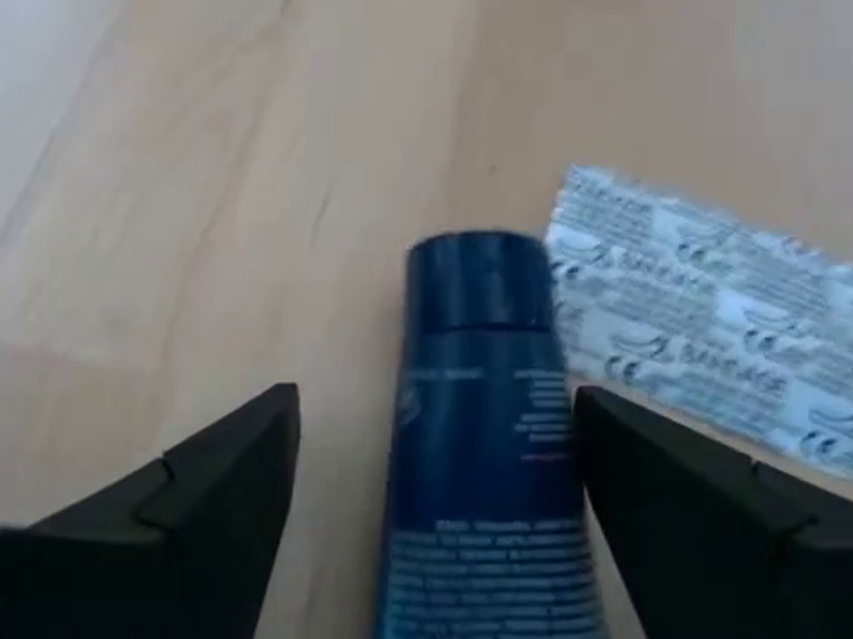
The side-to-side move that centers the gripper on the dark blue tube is 0.4 cm to the right.
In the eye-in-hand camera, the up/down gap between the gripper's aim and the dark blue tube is 1.3 cm down.
